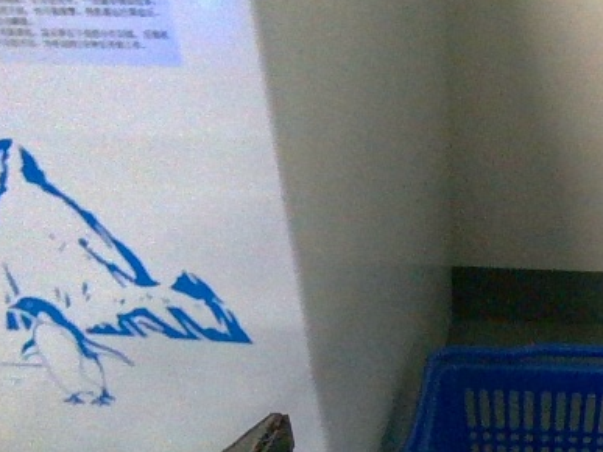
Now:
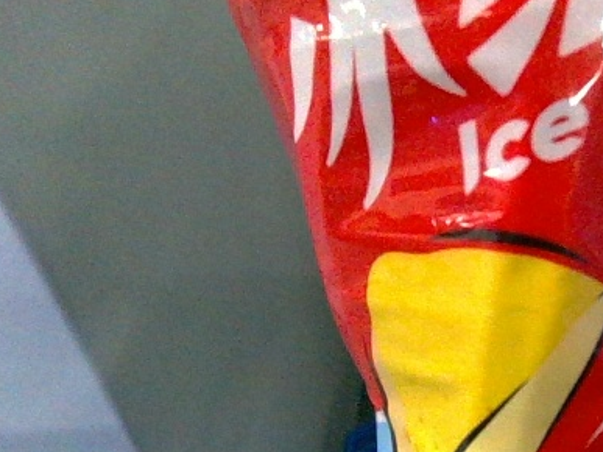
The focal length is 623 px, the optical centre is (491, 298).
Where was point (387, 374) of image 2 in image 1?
moved
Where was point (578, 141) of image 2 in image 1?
out of view
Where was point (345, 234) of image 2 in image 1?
moved
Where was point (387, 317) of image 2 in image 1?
moved
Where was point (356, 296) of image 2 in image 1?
moved
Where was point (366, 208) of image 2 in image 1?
moved
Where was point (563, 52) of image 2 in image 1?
out of view
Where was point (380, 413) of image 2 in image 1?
moved
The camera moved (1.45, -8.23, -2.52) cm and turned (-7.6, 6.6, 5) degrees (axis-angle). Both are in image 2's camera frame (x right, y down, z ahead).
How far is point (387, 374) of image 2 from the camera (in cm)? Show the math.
In image 1: it moved, so can't triangulate
Estimated depth ≈ 6.5 cm
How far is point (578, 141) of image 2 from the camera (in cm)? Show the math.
In image 1: out of view, so can't triangulate
Estimated depth ≈ 5.9 cm
